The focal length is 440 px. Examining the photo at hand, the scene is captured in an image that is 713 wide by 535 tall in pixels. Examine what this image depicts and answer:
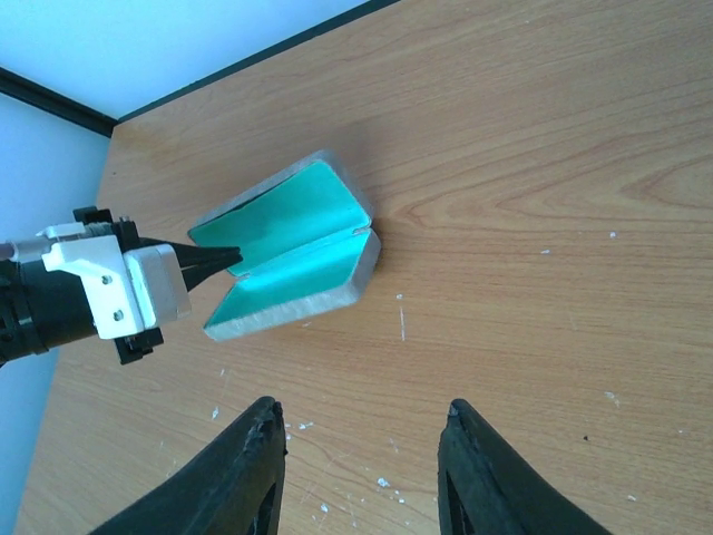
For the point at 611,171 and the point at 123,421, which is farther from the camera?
the point at 123,421

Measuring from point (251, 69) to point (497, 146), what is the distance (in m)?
0.334

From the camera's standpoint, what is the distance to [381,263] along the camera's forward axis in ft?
1.070

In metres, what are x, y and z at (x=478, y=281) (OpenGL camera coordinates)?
(0.078, -0.010, -0.277)

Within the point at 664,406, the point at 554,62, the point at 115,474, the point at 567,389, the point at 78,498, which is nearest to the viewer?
the point at 664,406

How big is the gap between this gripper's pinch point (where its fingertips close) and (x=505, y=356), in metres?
0.183

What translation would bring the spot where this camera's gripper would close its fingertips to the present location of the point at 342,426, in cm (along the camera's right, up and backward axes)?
(-1.1, -8.4, -22.1)

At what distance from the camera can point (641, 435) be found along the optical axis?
0.208m

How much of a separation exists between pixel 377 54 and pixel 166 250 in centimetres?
25.7

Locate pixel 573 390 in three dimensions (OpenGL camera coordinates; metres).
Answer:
(0.116, -0.067, -0.230)

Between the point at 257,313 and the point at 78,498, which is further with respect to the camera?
the point at 78,498

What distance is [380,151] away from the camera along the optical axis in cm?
35.1

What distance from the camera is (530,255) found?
0.851 ft

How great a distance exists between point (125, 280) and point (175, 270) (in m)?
0.026

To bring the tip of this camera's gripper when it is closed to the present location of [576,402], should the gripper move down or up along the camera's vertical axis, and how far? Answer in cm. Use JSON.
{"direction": "down", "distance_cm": 4.0}

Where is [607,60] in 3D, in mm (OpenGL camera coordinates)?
(149, 121, -256)

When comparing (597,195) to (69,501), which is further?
(69,501)

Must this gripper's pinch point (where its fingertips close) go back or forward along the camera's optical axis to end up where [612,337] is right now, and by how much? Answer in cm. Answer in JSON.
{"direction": "forward", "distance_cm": 12.9}

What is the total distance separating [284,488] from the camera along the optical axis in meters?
0.337

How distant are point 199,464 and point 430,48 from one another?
1.155 feet

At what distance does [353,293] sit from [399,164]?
0.114 meters

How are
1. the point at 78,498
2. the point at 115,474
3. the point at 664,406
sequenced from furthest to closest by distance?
the point at 78,498 → the point at 115,474 → the point at 664,406

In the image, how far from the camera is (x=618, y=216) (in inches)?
9.24

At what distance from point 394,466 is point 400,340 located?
0.268 feet

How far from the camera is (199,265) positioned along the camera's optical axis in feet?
1.019

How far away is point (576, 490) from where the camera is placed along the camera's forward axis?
0.719 feet

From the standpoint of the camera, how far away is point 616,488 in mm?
210
